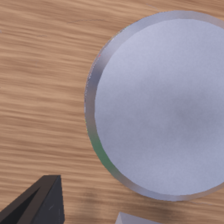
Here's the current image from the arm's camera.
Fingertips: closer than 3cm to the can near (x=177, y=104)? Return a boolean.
False
